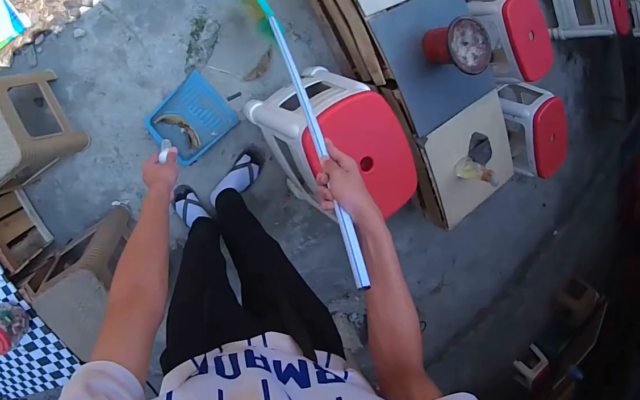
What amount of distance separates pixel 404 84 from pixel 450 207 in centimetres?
51.7

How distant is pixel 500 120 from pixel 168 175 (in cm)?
121.0

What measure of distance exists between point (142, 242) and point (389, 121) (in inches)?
24.80

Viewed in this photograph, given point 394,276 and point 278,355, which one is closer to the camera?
point 278,355

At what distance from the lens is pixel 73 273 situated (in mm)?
747

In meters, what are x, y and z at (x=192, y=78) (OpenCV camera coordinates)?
(-0.452, -0.438, 1.145)

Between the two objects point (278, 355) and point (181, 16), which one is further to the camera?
point (181, 16)

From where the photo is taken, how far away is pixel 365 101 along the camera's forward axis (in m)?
0.807

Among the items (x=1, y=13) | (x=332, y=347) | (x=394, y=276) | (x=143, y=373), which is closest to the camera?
(x=143, y=373)

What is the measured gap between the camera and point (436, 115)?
110.1 centimetres

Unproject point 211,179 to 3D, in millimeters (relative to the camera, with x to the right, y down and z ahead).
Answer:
(-409, -76, 1281)

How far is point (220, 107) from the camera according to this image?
47.31 inches

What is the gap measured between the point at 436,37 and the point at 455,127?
33.3 cm

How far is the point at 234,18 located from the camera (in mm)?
1060

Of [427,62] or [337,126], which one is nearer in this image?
[337,126]

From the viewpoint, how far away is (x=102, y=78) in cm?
105.8

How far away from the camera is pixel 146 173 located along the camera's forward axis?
0.628 metres

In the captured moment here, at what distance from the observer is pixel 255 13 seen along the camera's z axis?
1011mm

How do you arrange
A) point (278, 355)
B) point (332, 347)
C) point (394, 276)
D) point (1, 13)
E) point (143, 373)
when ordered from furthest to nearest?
1. point (1, 13)
2. point (332, 347)
3. point (394, 276)
4. point (278, 355)
5. point (143, 373)

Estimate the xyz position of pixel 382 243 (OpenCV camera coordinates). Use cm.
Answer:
(9.2, 6.3, 50.8)

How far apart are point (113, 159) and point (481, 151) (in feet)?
4.643

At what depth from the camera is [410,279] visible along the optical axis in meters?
1.835

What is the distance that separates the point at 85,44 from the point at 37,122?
1.197ft
